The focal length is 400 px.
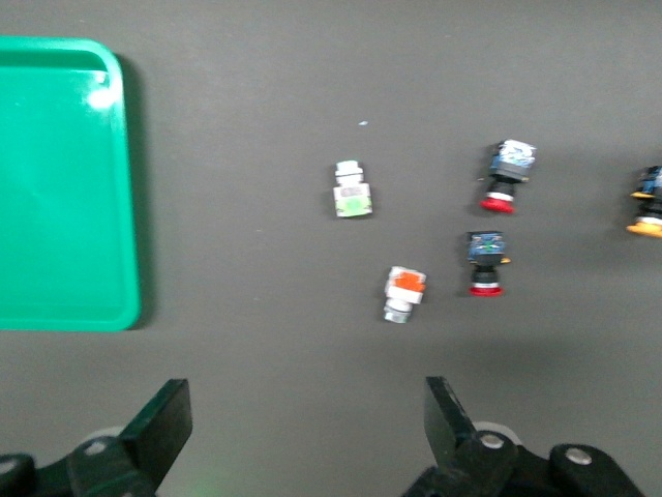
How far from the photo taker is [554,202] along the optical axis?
0.478 meters

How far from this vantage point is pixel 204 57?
17.83 inches

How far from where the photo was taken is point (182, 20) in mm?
446

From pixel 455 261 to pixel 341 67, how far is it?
0.869 feet

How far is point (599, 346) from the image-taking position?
512 millimetres

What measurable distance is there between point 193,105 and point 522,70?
0.378 meters

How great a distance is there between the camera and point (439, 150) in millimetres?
469

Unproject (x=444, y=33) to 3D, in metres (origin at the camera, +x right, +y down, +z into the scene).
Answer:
(0.123, -0.245, 0.444)

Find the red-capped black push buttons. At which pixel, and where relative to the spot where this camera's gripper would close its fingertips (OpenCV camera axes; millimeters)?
(486, 262), offset (187, -51, 299)

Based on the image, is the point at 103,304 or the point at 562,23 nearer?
the point at 562,23

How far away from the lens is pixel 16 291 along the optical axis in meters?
0.509

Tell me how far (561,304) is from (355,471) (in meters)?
0.353

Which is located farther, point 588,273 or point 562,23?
point 588,273

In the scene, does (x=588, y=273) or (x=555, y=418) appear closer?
(x=588, y=273)

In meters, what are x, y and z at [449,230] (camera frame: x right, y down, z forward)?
(0.140, -0.027, 0.487)

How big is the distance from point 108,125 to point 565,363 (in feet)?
2.098

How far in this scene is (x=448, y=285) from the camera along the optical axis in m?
0.500

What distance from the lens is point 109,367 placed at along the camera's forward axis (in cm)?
52.8
